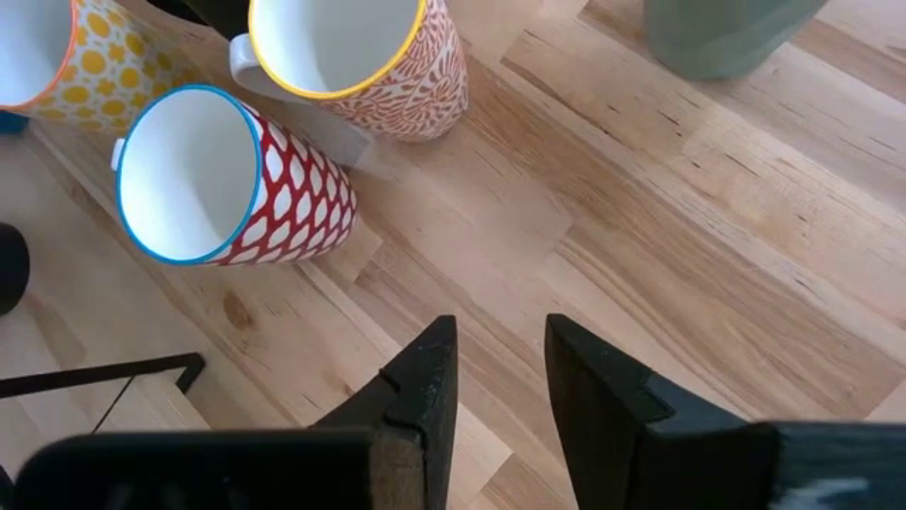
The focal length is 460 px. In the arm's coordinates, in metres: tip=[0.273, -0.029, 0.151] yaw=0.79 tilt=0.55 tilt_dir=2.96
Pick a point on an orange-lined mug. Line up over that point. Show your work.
Orange-lined mug: pixel (89, 63)
Spot straight below the gripper: (574, 311)
Error right in the picture ≈ -0.242 m
Error up in the picture ≈ 0.133 m
Picture right, in the arm's axes = (cos(yaw), sin(yaw)) = (cos(0.79), sin(0.79)) = (0.704, 0.710)
Picture up, in the arm's axes = (-sin(yaw), cos(yaw)) = (-0.710, 0.704)
Move = error right × picture right + error up × picture up = -0.242 × (0.704, 0.710) + 0.133 × (-0.710, 0.704) = (-0.265, -0.078) m
Goal = tip + move = (0.273, -0.029) + (-0.265, -0.078) = (0.008, -0.107) m
Length of the move = √((-0.265)² + (-0.078)²) = 0.276 m
Already lined up (within 0.02 m)? 0.276 ≥ 0.02, so no
